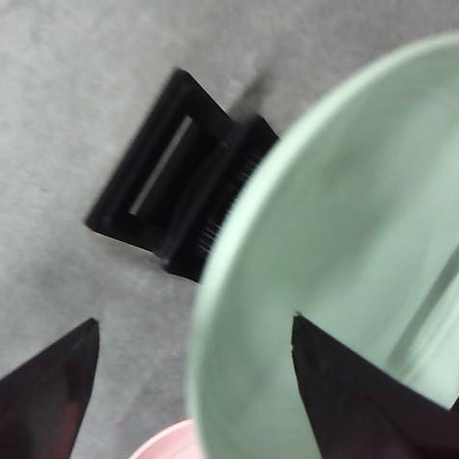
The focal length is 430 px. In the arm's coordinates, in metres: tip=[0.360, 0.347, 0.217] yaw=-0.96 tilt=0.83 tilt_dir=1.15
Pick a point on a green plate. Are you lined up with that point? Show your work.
Green plate: at (359, 229)
Going straight down, the gripper lands at: (196, 331)
Offset right in the image ≈ 0.039 m
Offset up in the image ≈ 0.042 m
Image right, in the arm's axes = (cos(yaw), sin(yaw)) = (cos(-0.96), sin(-0.96)) = (0.574, -0.819)
Image up, in the arm's axes = (-sin(yaw), cos(yaw)) = (0.819, 0.574)
Move = offset right * image right + offset up * image up = 0.039 * (0.574, -0.819) + 0.042 * (0.819, 0.574) = (0.057, -0.008) m
New position = tip + move = (0.360, 0.347) + (0.057, -0.008) = (0.417, 0.339) m
Distance to move = sqrt(0.057^2 + (-0.008)^2) = 0.058 m
Lined up (within 0.02 m)? 0.058 >= 0.02, so no
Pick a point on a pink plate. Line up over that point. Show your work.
Pink plate: at (176, 442)
Going straight down, the gripper lands at: (196, 331)
Offset right in the image ≈ -0.097 m
Offset up in the image ≈ -0.055 m
Image right, in the arm's axes = (cos(yaw), sin(yaw)) = (cos(-0.96), sin(-0.96)) = (0.574, -0.819)
Image up, in the arm's axes = (-sin(yaw), cos(yaw)) = (0.819, 0.574)
Move = offset right * image right + offset up * image up = -0.097 * (0.574, -0.819) + (-0.055) * (0.819, 0.574) = (-0.101, 0.048) m
New position = tip + move = (0.360, 0.347) + (-0.101, 0.048) = (0.259, 0.395) m
Distance to move = sqrt((-0.101)^2 + 0.048^2) = 0.112 m
Lined up to begin with (within 0.02 m)? 0.112 >= 0.02, so no
